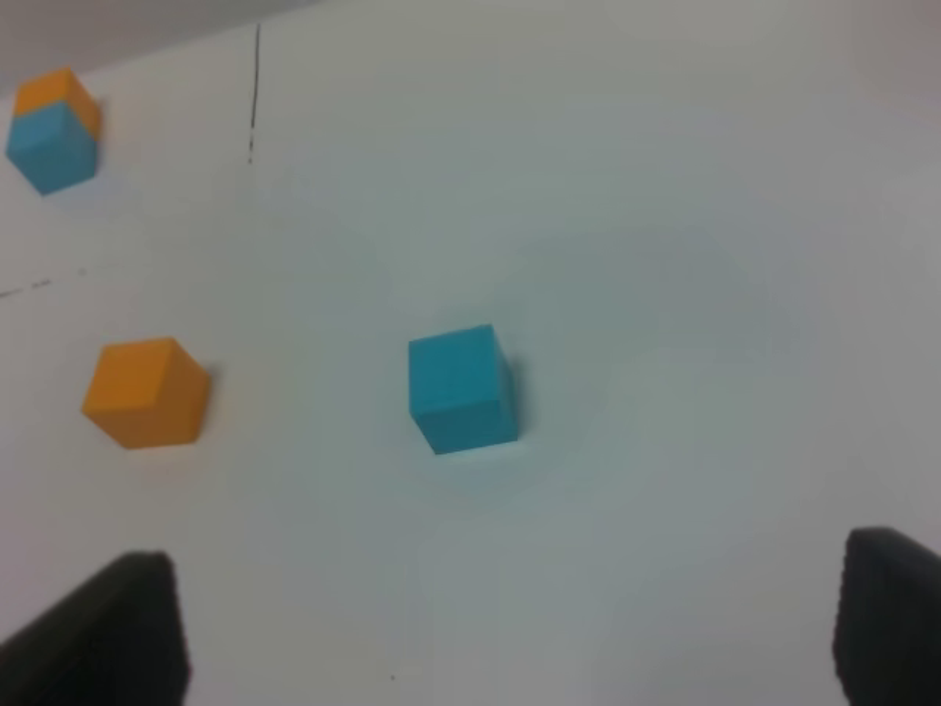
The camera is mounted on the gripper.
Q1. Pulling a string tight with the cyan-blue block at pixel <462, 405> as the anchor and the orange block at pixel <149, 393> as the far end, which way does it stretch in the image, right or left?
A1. left

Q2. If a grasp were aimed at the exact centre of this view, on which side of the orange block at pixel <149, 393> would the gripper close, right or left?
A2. right

